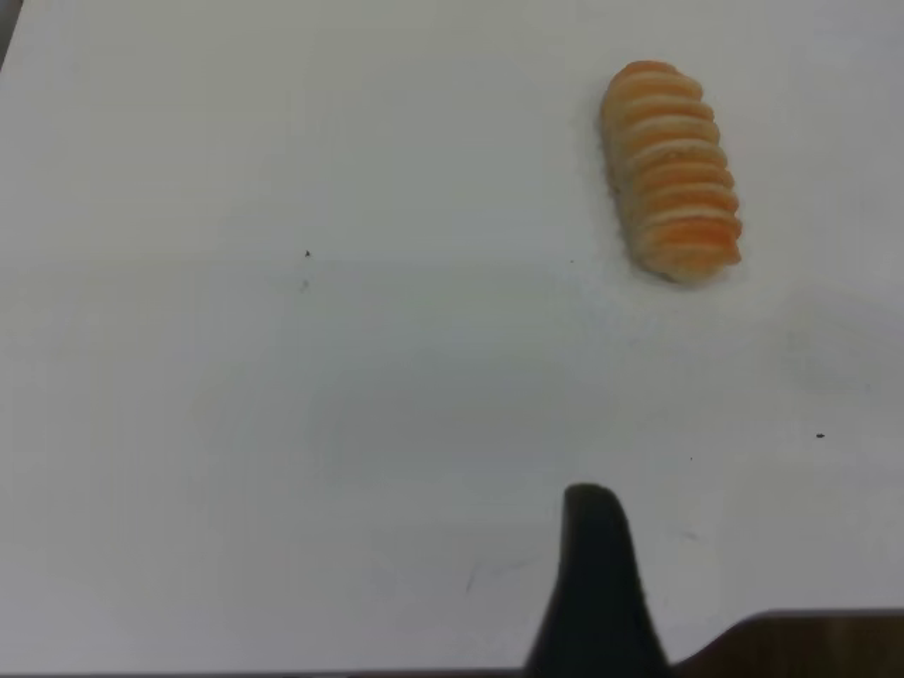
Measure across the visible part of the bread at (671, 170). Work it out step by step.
Real size ≈ 6.6 cm
Opposite edges: (611, 188), (725, 155)
Apparent size = √((725 - 611)² + (188 - 155)²) = 119 px
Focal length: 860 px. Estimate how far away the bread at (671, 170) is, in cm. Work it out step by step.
Distance = focal length × real size / apparent size = 860 × 6.6 / 119 = 47.7 cm
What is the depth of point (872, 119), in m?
0.56
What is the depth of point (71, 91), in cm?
54.5
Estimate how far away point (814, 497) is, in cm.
43.9
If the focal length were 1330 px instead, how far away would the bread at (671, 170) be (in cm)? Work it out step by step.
Distance = focal length × real size / apparent size = 1330 × 6.6 / 119 = 73.8 cm
